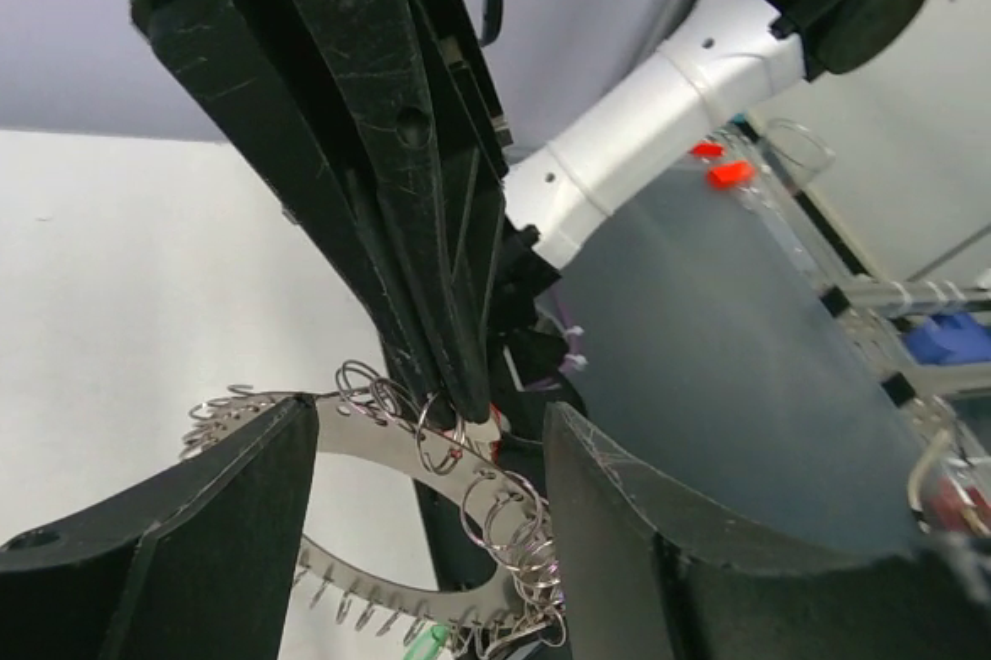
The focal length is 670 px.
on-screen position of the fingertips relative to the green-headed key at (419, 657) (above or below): above
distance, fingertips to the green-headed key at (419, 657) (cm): 31
